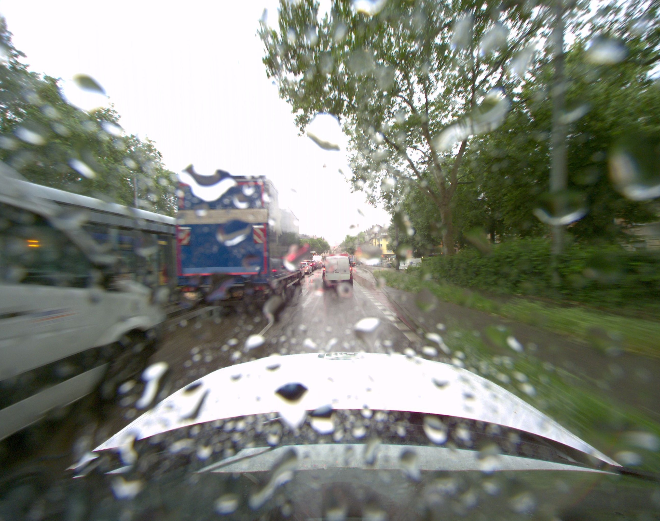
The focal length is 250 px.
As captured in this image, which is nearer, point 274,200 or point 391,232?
point 274,200

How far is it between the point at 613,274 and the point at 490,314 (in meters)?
3.14

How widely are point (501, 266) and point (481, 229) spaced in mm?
24612

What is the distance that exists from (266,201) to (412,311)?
5123mm

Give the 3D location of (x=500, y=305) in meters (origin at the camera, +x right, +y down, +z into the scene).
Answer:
(4.32, 1.20, 6.41)

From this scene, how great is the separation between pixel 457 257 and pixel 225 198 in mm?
11359

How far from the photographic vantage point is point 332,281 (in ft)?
44.5

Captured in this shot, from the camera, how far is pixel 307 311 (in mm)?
6847

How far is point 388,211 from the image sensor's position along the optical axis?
2358 cm

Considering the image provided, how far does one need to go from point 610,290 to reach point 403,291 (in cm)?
649

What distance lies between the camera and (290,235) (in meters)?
6.93

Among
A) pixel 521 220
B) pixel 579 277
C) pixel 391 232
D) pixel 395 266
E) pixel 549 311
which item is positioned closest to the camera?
pixel 549 311

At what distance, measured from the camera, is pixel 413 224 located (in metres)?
40.5

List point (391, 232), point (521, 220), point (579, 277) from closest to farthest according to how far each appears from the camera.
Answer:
point (579, 277) < point (521, 220) < point (391, 232)

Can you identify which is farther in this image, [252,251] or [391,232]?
[391,232]

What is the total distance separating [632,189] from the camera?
13303 millimetres

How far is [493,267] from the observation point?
10374 mm

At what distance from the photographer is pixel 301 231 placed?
692cm

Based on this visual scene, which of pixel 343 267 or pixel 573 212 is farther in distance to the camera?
pixel 573 212

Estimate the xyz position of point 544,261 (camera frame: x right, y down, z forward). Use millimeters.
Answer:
(6762, 93, 7954)

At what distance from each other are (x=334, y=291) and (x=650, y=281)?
10639 mm

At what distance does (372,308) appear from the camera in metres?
7.57

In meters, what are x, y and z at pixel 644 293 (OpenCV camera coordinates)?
(7.08, 0.77, 5.64)
